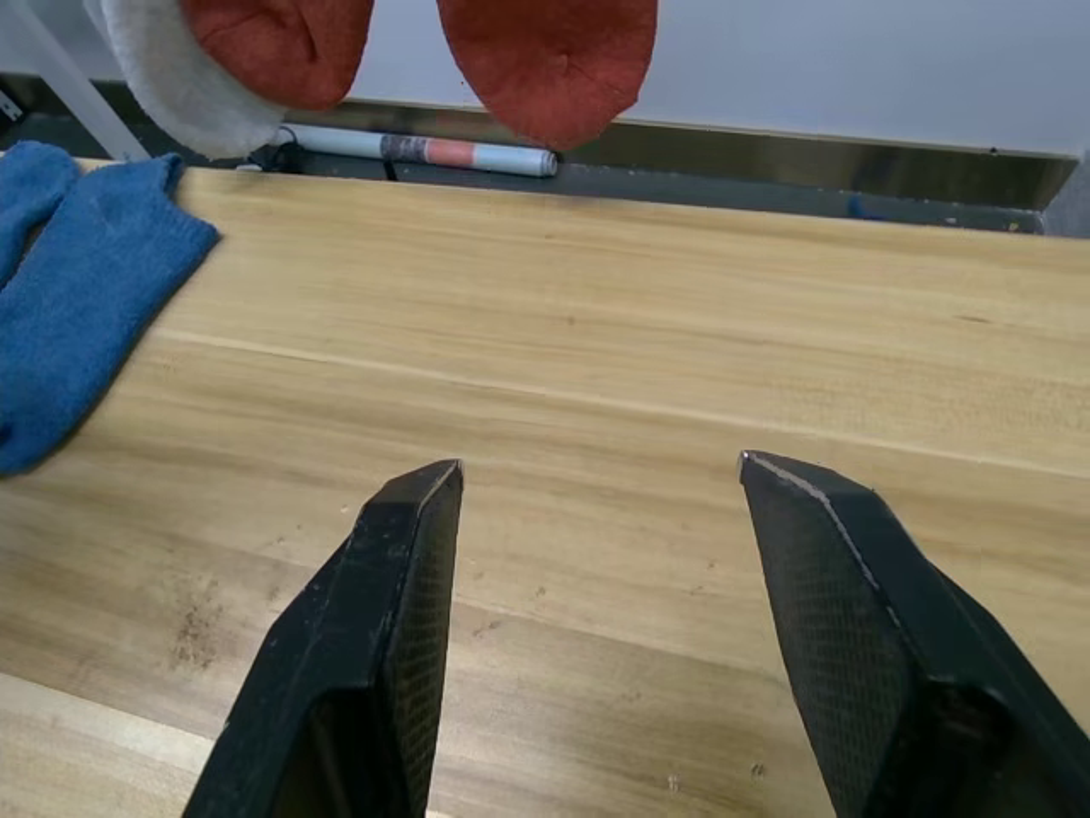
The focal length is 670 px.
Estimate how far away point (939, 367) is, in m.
0.265
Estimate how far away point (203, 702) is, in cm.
20.6
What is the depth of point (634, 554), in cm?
22.1
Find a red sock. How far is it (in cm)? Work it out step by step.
Position in the image: (554, 67)
Edge pixels: (464, 74), (644, 74)
Span in the image = 644 − 464 = 180 px
True span ≈ 8.3 cm
Depth = focal length × true span / span in the image = 670 × 8.3 / 180 = 30.9 cm
